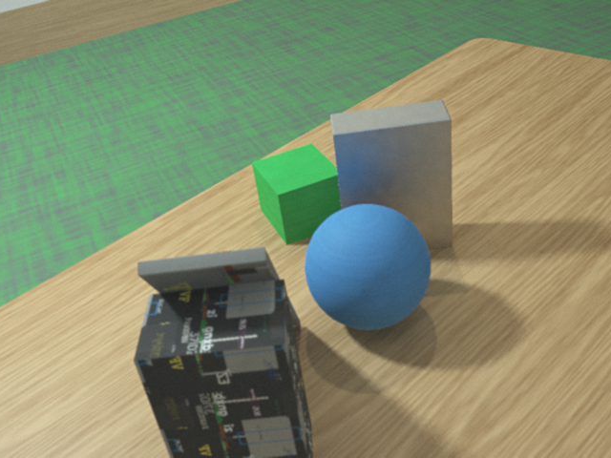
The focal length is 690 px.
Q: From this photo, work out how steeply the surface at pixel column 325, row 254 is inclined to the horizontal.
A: About 50 deg.
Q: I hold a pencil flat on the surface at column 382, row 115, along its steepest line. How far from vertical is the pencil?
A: About 90 deg.
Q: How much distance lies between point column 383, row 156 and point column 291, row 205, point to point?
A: About 0.075 m.
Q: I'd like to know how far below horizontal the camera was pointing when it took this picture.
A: About 35 deg.
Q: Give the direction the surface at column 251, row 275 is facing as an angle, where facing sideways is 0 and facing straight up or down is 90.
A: About 36 deg.
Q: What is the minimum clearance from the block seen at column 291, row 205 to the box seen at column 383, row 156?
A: About 0.012 m.
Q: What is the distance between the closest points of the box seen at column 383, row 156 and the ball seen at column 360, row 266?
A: About 0.018 m.
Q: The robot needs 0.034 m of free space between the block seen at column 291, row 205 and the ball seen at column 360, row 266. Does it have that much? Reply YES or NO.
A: YES.
